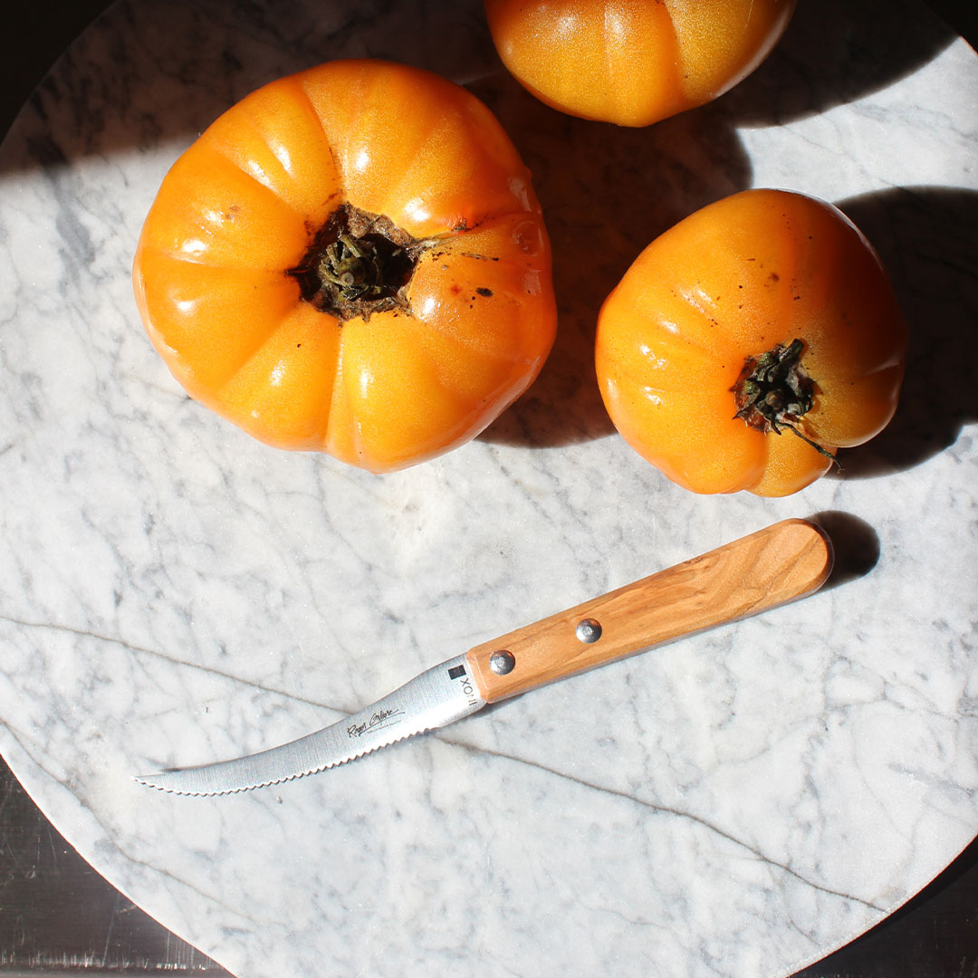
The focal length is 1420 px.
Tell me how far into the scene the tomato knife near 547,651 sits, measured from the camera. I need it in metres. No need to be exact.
0.39 metres
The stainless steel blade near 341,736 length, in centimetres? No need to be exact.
10 centimetres
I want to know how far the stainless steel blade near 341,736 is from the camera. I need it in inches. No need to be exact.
16 inches
